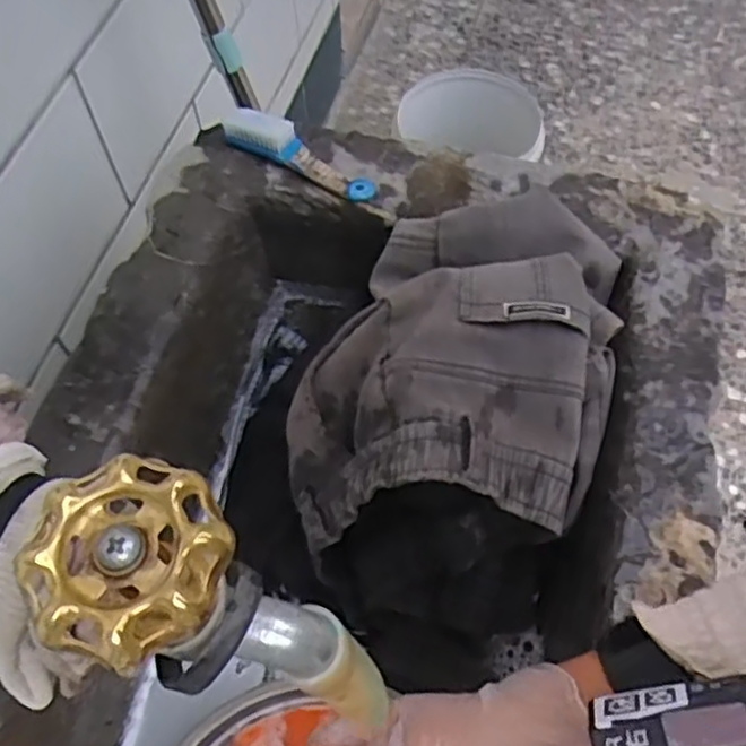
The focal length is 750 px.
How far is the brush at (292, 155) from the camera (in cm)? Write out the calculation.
Opposite edges: (226, 116), (377, 189)
Real size across the line of sight ≈ 14.9 cm
Apparent size = √((377 − 226)² + (189 − 116)²) = 168 px
Distance from the camera = focal length × real size / apparent size = 750 × 14.9 / 168 = 66.5 cm
